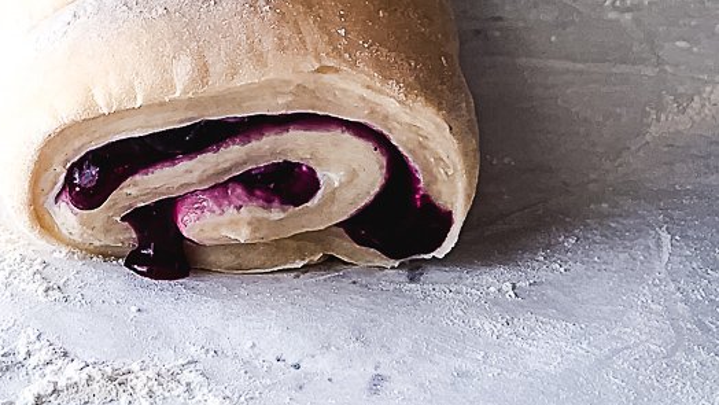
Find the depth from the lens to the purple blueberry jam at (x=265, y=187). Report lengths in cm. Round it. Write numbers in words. sixty-four centimetres
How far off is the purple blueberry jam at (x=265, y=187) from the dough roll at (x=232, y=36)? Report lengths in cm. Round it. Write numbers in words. five centimetres
